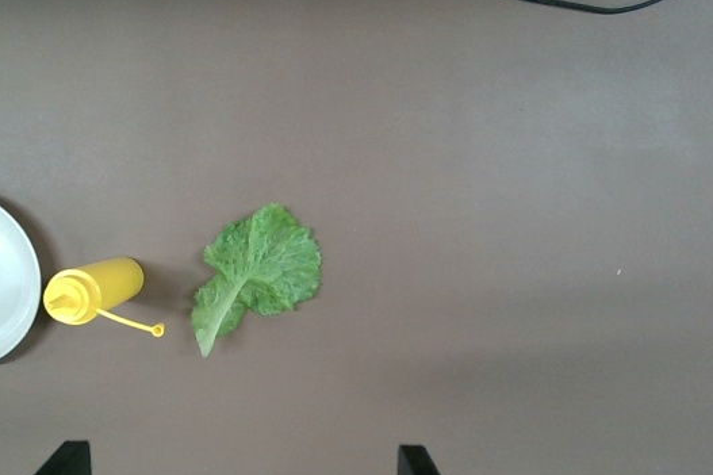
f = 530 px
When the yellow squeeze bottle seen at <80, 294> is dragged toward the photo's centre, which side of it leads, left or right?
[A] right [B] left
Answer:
A
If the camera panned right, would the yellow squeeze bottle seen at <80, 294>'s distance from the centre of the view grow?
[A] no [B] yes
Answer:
B
